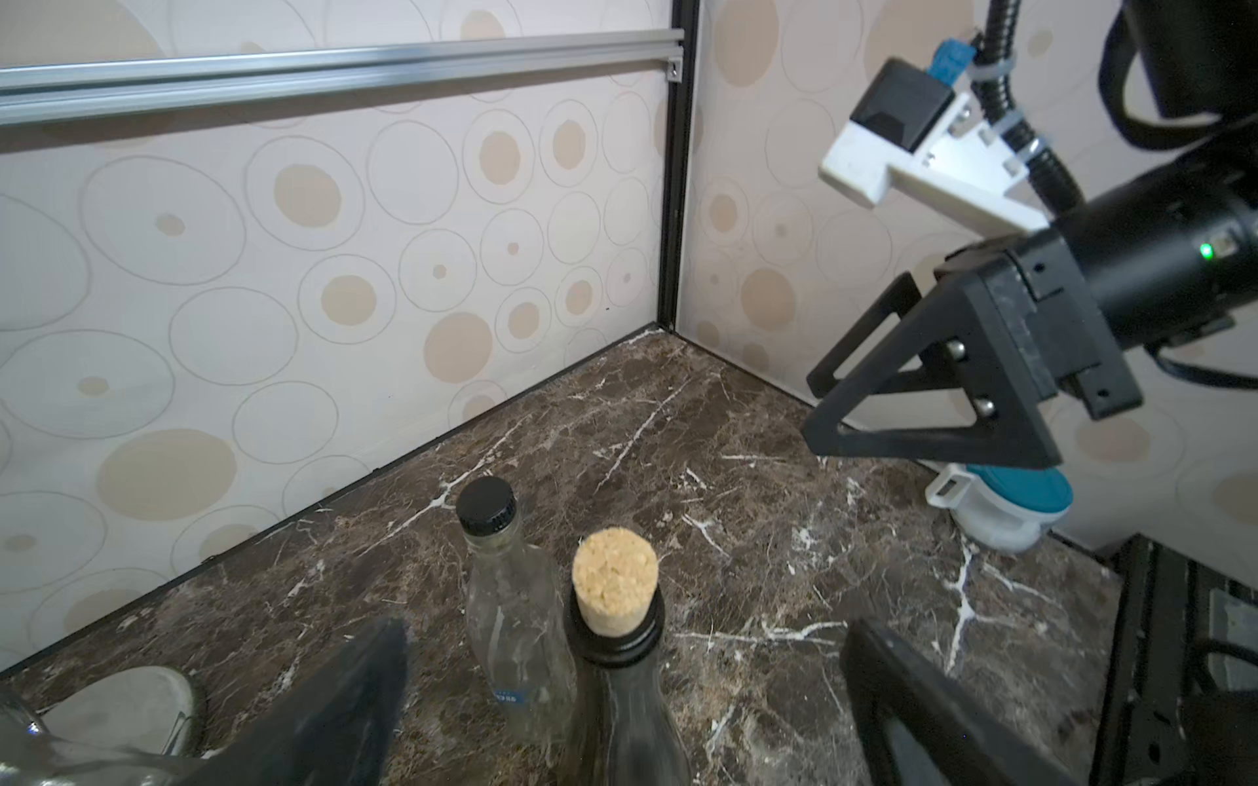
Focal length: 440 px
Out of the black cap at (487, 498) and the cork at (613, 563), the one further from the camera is the black cap.
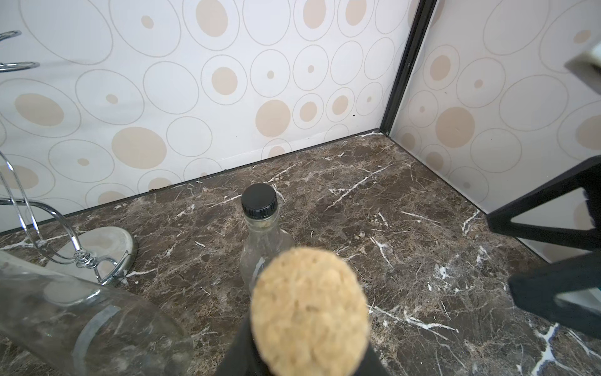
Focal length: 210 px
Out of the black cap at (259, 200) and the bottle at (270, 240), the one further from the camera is the bottle.
